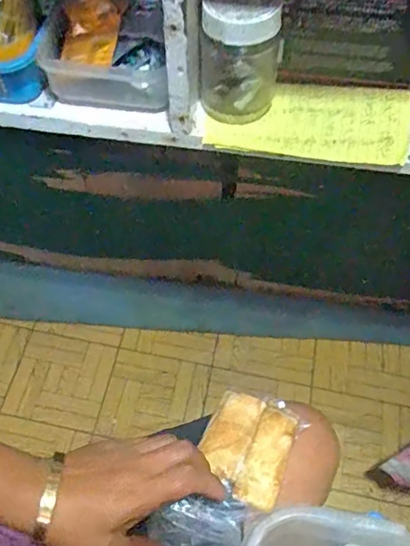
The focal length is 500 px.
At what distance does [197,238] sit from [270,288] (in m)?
0.208

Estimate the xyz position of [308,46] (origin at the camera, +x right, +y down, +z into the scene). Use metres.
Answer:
(0.104, -0.223, 0.536)

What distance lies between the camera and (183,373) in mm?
1078

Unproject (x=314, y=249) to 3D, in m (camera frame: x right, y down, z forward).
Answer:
(0.244, -0.048, 1.134)

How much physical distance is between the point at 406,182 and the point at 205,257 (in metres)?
0.444

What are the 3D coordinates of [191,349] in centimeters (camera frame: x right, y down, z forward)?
(-3.1, 17.4, 110.8)

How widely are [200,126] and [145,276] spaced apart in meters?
0.699

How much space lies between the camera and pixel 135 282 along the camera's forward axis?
1211mm

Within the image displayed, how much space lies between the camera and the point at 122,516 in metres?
0.322

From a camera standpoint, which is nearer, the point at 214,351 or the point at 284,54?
the point at 284,54

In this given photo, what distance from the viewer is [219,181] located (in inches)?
37.43

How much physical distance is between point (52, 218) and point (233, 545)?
2.935 ft

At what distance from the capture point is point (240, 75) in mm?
490

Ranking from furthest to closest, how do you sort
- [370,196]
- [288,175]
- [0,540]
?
1. [370,196]
2. [288,175]
3. [0,540]

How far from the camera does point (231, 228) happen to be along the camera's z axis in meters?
1.122

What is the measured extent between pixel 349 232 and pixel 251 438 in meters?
0.765

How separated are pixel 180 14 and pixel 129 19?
0.438ft

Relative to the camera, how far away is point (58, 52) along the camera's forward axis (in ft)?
1.796

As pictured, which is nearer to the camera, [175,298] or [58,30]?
[58,30]

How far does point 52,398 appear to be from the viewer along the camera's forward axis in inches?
40.00

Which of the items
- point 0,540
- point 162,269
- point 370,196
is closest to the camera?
point 0,540

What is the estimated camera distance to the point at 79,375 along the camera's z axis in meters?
1.059

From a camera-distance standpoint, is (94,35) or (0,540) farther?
(94,35)
